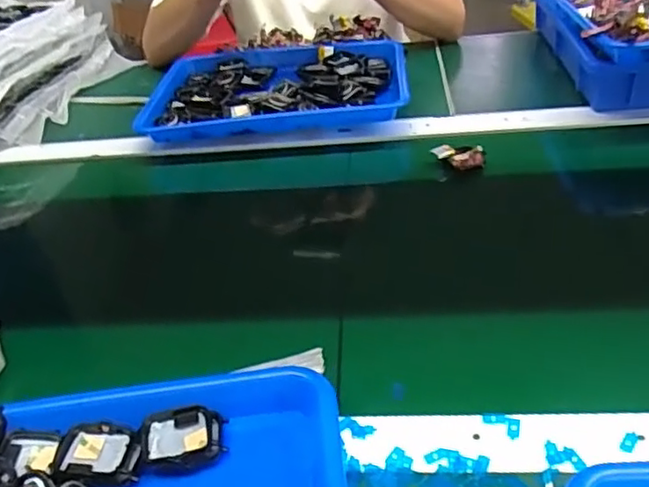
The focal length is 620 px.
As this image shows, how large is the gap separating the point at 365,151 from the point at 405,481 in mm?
470

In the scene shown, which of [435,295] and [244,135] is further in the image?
[435,295]

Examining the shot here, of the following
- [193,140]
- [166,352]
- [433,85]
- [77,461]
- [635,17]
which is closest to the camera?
[77,461]

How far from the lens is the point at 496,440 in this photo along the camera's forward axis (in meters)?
0.39

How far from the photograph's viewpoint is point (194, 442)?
39.1 cm

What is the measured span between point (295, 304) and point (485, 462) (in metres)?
0.85

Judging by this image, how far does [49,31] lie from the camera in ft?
2.91

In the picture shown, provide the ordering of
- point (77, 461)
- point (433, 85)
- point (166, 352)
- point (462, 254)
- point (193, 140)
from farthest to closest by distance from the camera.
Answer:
point (462, 254)
point (433, 85)
point (193, 140)
point (166, 352)
point (77, 461)

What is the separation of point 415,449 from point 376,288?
2.422 feet

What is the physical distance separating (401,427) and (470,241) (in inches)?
29.19

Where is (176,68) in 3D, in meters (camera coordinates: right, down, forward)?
(-0.204, -0.242, 0.857)

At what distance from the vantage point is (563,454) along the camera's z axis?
1.227 ft

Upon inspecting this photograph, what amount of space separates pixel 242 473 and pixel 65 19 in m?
0.79

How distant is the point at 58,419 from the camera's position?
407 mm

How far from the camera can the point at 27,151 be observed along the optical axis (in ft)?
2.54

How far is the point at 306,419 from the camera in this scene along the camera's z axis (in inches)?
15.33

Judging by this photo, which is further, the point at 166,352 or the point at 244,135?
the point at 244,135

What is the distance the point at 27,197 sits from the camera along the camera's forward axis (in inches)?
34.38

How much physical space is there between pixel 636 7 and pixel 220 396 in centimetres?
58.7

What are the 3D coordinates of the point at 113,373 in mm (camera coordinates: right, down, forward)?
(-185, 114, 547)

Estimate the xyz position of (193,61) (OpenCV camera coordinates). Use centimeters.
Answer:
(-18.2, -25.2, 86.0)

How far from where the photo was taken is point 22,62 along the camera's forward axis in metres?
0.83

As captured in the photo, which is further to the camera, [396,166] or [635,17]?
[396,166]
